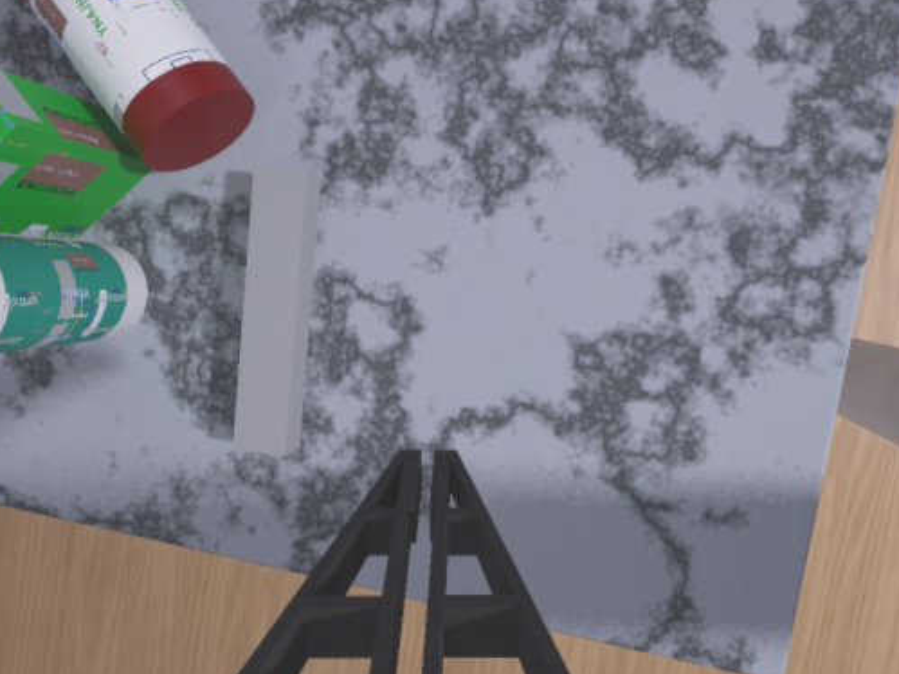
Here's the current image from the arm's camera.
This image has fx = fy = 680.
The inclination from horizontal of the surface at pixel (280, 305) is 0°.
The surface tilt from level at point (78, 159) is 90°.
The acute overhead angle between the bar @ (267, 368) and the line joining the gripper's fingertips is 85°.
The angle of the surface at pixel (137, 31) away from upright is 65°.
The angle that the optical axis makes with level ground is 79°.
